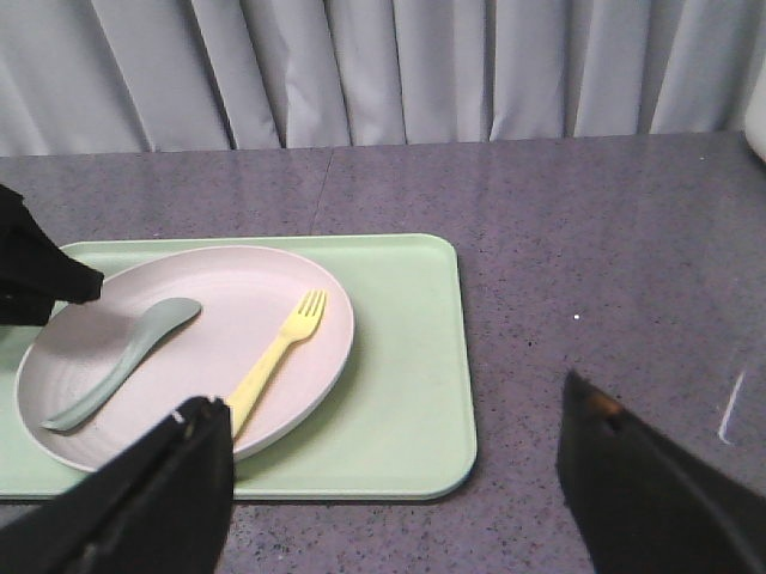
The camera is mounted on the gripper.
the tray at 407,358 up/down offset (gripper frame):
Down by 13.4cm.
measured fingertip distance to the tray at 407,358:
30.7cm.
